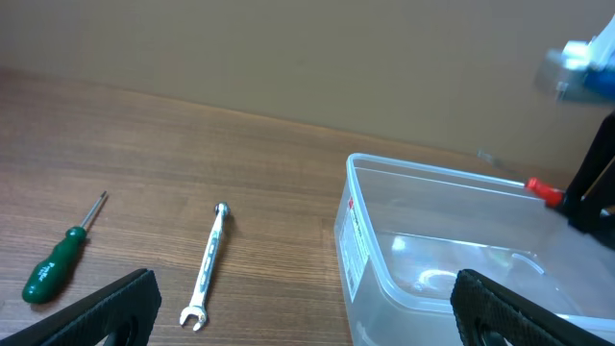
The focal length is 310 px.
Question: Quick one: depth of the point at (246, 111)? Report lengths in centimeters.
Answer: 60.2 cm

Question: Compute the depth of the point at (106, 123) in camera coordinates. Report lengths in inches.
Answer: 18.0 in

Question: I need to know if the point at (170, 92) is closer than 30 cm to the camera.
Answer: nope

